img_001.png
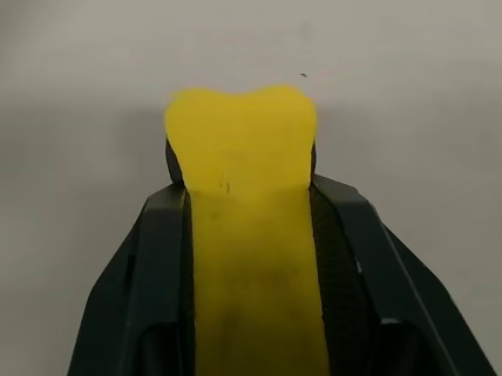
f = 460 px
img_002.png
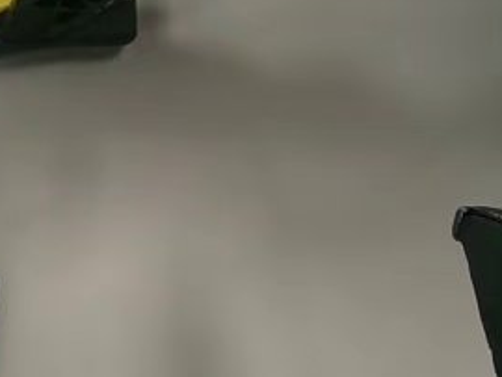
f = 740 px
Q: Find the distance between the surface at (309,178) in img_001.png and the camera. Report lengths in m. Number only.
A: 0.096
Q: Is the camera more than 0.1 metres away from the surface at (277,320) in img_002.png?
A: yes
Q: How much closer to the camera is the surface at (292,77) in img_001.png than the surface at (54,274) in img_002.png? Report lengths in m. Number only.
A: 0.053
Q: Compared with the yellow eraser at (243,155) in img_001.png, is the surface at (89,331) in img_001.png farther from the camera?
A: no
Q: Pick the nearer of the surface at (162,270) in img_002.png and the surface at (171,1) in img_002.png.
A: surface at (162,270) in img_002.png
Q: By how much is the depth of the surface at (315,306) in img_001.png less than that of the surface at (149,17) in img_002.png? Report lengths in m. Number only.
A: 0.198
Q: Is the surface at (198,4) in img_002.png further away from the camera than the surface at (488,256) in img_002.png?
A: yes
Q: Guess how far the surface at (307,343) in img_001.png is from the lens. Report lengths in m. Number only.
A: 0.083
